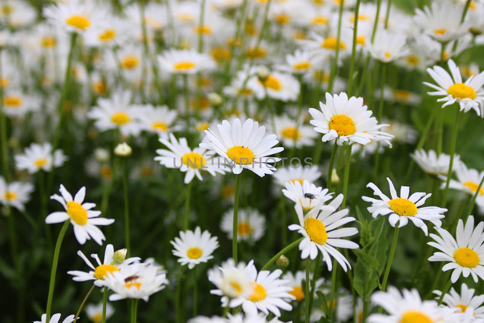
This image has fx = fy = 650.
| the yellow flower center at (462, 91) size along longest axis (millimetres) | 17 |
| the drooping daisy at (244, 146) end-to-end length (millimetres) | 44 |
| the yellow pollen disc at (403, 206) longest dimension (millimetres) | 15 |
